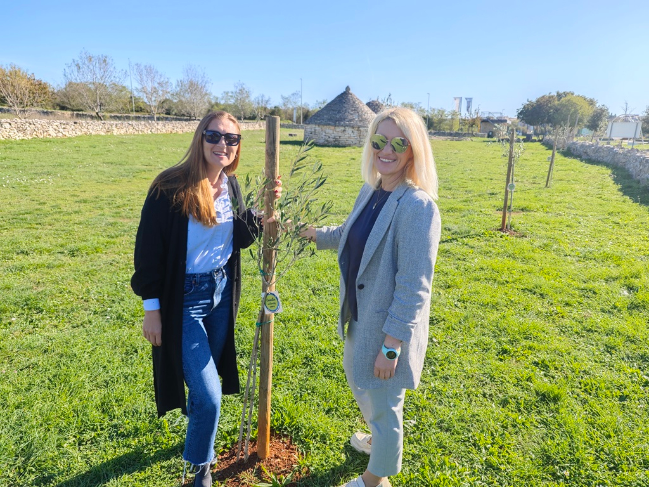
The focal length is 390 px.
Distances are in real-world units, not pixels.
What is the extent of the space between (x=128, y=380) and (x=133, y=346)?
2.03ft

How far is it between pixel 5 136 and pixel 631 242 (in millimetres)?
27360

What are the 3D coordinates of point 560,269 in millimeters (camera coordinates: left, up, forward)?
(-4054, -441, 6730)

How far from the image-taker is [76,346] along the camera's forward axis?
13.9 feet

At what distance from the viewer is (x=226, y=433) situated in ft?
10.4

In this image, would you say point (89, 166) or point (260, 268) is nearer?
point (260, 268)

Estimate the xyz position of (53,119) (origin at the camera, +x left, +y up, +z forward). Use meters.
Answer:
(21.89, 10.05, 31.77)

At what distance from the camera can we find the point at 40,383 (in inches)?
143

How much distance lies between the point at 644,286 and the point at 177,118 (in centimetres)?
6135

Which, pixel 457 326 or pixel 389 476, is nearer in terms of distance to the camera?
pixel 389 476

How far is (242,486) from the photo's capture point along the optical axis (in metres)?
2.70

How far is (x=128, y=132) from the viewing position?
3148cm

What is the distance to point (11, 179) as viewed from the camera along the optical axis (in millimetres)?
12930

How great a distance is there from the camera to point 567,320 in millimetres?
5098

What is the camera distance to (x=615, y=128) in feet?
108

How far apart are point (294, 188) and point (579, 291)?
17.7 ft

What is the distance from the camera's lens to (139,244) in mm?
2326

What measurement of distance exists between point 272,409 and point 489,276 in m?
4.44

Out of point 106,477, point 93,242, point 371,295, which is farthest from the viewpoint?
point 93,242

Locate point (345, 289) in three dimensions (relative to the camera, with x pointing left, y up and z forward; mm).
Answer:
(-138, -302, 2576)

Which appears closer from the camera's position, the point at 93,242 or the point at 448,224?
the point at 93,242

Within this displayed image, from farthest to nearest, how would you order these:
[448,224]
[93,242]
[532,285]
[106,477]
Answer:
[448,224], [93,242], [532,285], [106,477]

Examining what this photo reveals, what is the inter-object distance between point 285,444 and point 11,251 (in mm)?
6707
